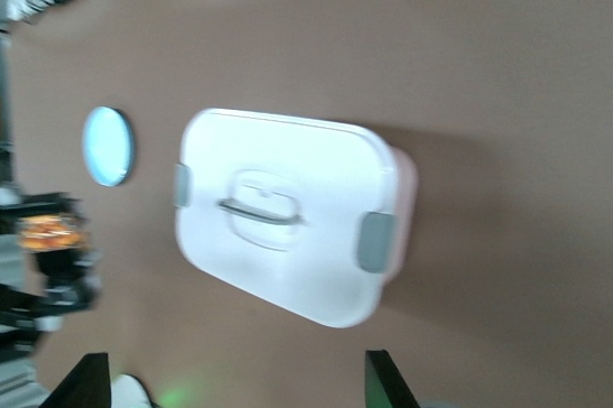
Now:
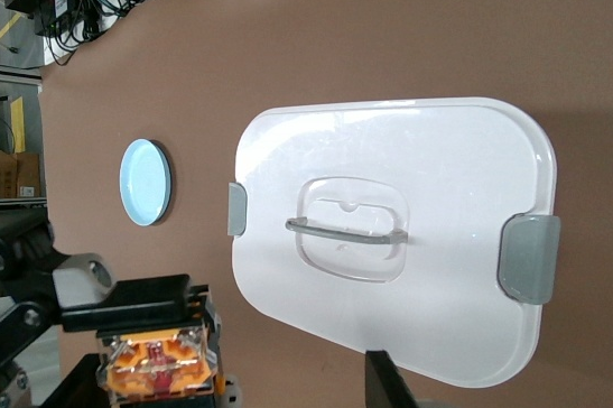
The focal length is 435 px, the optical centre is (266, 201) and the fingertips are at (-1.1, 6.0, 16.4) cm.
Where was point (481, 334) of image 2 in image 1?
[343, 292]
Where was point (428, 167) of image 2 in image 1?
[318, 171]
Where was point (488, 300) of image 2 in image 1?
[347, 269]
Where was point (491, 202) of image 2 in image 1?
[353, 201]
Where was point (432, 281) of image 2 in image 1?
[315, 253]
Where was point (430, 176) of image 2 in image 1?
[319, 178]
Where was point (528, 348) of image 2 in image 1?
[371, 302]
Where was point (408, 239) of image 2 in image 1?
[303, 222]
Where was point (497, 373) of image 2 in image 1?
[349, 319]
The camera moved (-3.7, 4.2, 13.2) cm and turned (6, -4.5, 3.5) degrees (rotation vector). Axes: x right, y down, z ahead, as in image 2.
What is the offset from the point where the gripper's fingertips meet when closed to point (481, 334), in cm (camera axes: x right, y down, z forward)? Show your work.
Match in image 1: (343, 292)
Lens distortion: small
With the camera's turn undone = (343, 292) rotated by (-6, 4.5, -3.5) degrees = (389, 337)
Disparity in x = 389 - 481 = -92 px
Pixels from centre = 389 - 266 = 123 px
Depth = (focal length * move right - pixels from centre * move ahead) / disparity = (435 * (-3.7) - 123 * 13.2) / (-92) = (-1609.5 - 1623.6) / (-92) = -3233.1 / (-92) = 35.1 cm
Right of the camera: about 17.5 cm
Down from the camera: about 10.9 cm
From the fingertips = (right, down, depth) - fingertips = (17.5, 10.9, 35.1) - (-1.1, 6.0, 16.4) = (18.6, 4.9, 18.7) cm
If I closed now, would that point be between the fingertips? no
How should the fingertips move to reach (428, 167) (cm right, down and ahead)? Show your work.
Match in image 1: (318, 171)
Lens distortion: small
With the camera's turn undone = (318, 171) rotated by (-6, 4.5, -3.5) degrees = (352, 212)
Disparity in x = 352 - 428 = -76 px
Pixels from centre = 352 - 266 = 86 px
Depth = (focal length * move right - pixels from centre * move ahead) / disparity = (435 * (-3.7) - 86 * 13.2) / (-76) = (-1609.5 - 1135.2) / (-76) = -2744.7 / (-76) = 36.1 cm
Right of the camera = (x - centre x) * depth / focal length = (428 - 266) * 36.1 / 435 = 13.4 cm
Down from the camera = (y - centre y) * depth / focal length = (167 - 201) * 36.1 / 435 = -2.8 cm
From the fingertips = (right, down, depth) - fingertips = (13.4, -2.8, 36.1) - (-1.1, 6.0, 16.4) = (14.5, -8.8, 19.7) cm
If I closed now, would that point be between the fingertips? no
